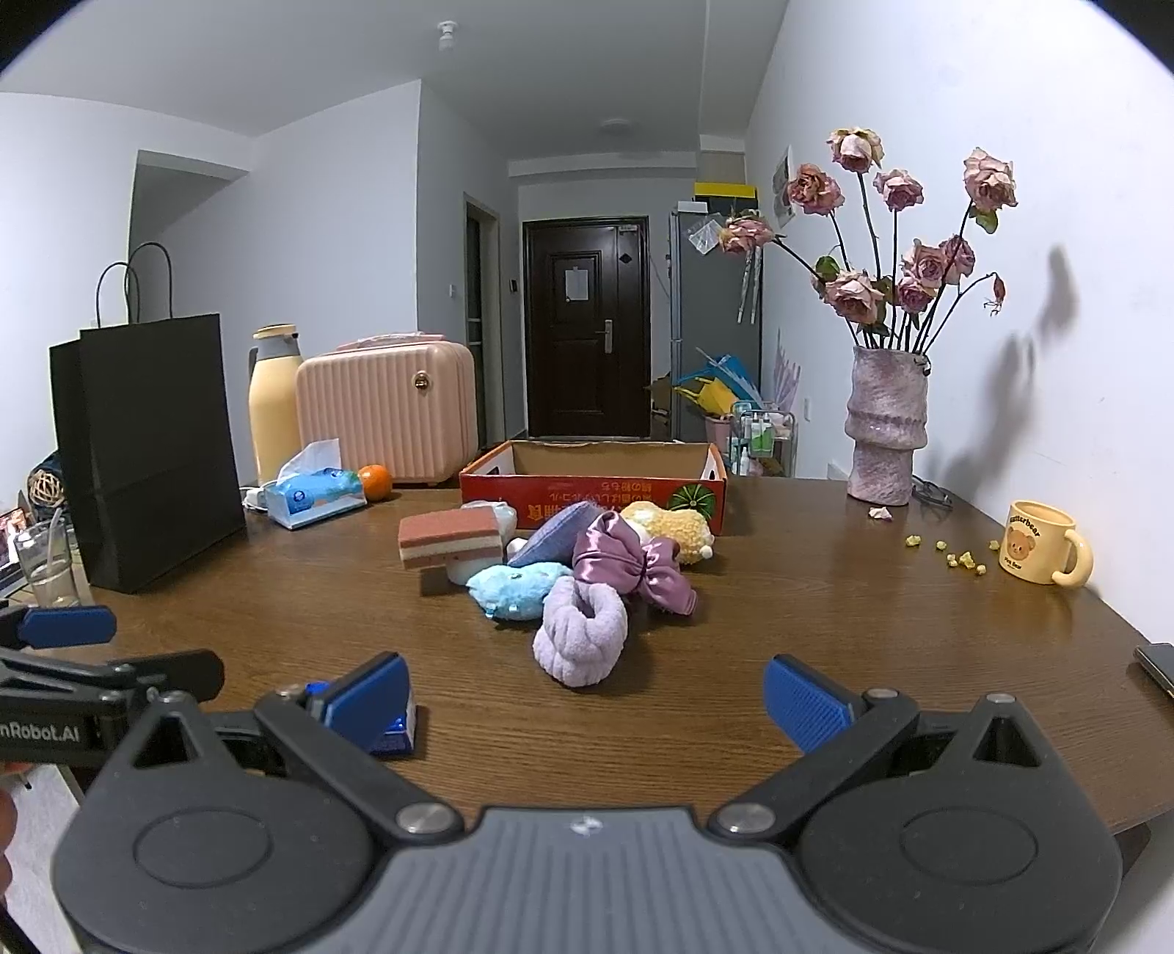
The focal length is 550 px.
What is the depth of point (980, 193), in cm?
44.0
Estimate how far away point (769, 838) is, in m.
0.053
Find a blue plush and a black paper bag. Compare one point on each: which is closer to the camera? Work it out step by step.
Blue plush: pixel (514, 588), depth ≈ 45.5 cm
Black paper bag: pixel (151, 448), depth ≈ 52.3 cm
Comparison: 45.5 < 52.3
Closer: blue plush
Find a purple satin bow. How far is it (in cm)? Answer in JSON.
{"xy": [632, 566], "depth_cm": 44.3}
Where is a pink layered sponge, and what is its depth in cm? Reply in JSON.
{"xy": [450, 538], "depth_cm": 50.8}
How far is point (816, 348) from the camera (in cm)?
189.8
